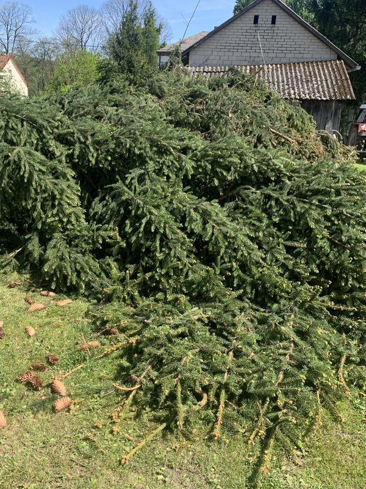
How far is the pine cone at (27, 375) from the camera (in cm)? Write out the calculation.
Endpoints: (16, 380), (35, 373)
Real size: about 14.9 cm
Apparent size = sqrt((35 - 16)^2 + (380 - 373)^2) = 20 px
Focal length: about 430 px
Depth = focal length * real size / apparent size = 430 * 14.9 / 20 = 320.4 cm
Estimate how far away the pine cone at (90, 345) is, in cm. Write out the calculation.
Endpoints: (79, 348), (99, 343)
Real size: about 18.1 cm
Apparent size = sqrt((99 - 79)^2 + (348 - 343)^2) = 21 px
Depth = focal length * real size / apparent size = 430 * 18.1 / 21 = 370.6 cm
